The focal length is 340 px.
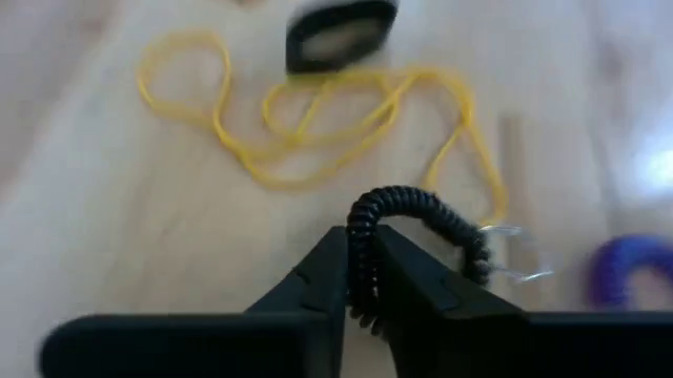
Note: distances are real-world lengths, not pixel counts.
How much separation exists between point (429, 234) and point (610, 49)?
0.15 metres

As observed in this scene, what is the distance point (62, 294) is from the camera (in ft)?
0.36

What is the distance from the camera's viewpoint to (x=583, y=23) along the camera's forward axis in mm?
185

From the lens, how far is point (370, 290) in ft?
0.32

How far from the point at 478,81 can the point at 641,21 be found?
114 mm

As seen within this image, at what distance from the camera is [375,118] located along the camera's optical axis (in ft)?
0.49

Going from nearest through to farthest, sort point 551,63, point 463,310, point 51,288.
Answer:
point 463,310 < point 51,288 < point 551,63

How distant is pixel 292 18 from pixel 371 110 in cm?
6.6

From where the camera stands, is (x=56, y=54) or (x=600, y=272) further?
(x=56, y=54)

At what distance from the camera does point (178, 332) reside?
3.5 cm

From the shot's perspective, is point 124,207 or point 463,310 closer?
point 463,310

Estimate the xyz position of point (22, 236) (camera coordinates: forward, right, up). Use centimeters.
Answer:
(11.6, -10.7, -1.6)

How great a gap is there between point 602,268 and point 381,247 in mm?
90

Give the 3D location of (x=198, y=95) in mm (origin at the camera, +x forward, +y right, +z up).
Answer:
(146, -59, 41)

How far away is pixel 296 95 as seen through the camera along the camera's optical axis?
0.15m

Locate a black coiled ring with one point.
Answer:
[422,210]

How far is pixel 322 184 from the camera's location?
0.13 meters

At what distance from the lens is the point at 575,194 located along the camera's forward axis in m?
0.14
